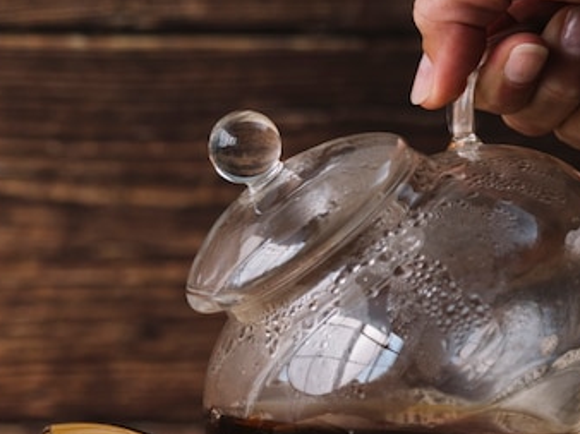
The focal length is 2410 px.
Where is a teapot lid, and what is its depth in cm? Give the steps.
Location: (287, 204)
Endpoints: (187, 277), (395, 134)
Size in pixels = √((395 - 187)² + (277 - 134)²) = 252 px
Physical size ≈ 6.8 cm
Distance from the camera = focal length · physical size / size in pixels = 2410 · 6.8 / 252 = 65.0 cm
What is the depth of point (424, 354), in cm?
63.0
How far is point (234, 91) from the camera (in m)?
0.952
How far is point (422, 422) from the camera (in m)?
0.633
